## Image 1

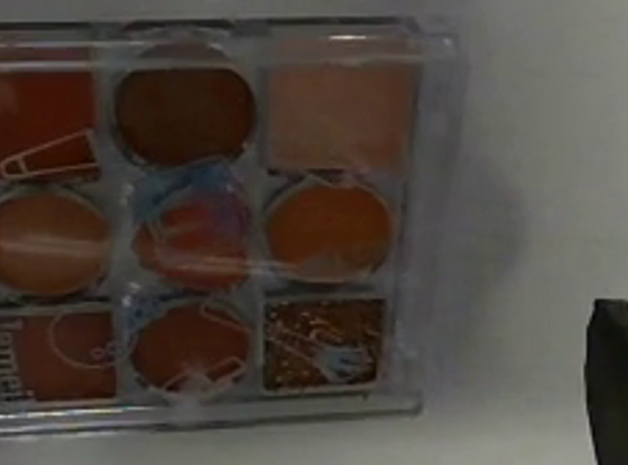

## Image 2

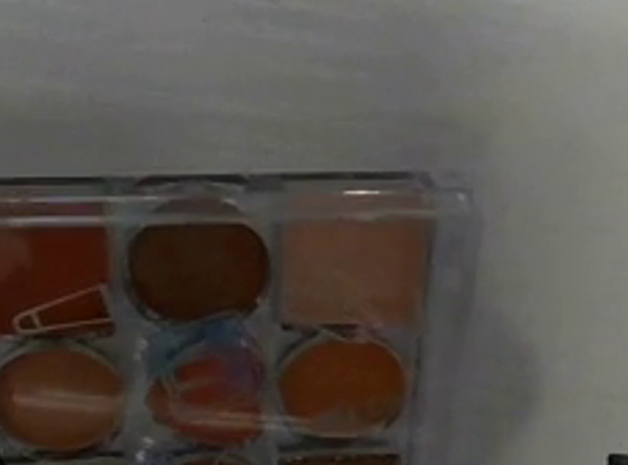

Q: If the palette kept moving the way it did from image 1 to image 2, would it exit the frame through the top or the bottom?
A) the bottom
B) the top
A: A
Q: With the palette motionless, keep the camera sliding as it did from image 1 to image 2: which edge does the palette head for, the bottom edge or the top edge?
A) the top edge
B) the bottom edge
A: B
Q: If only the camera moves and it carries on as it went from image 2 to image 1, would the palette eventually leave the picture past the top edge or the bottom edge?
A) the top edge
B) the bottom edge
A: A
